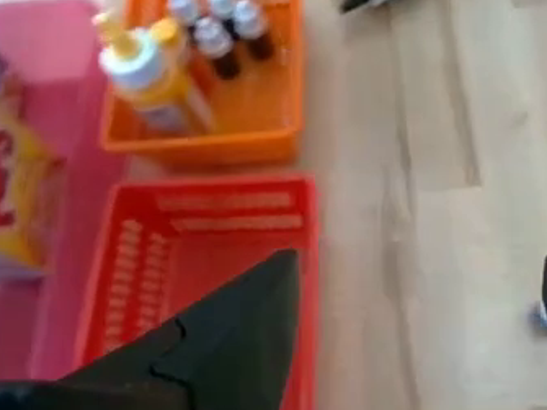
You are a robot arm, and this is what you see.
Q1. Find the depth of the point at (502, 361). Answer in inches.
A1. ~10.8 in

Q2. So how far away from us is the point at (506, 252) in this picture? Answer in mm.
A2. ~293 mm

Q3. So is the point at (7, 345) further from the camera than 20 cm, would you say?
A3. yes

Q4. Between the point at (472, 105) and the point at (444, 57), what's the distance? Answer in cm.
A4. ~4.2 cm

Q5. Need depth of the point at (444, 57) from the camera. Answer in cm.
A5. ~35.0 cm

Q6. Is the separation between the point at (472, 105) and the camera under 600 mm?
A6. yes

